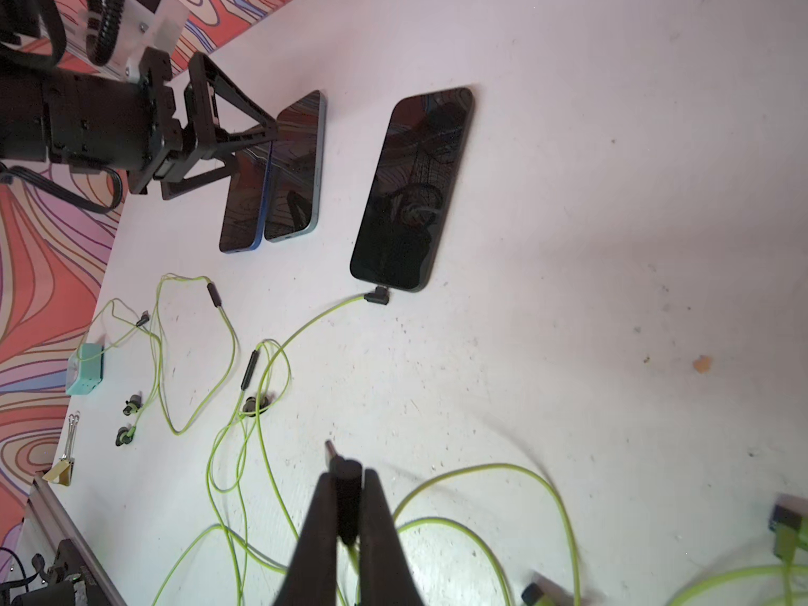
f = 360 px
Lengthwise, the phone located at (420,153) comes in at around 15.3 centimetres.
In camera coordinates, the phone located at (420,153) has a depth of 28.3 centimetres.
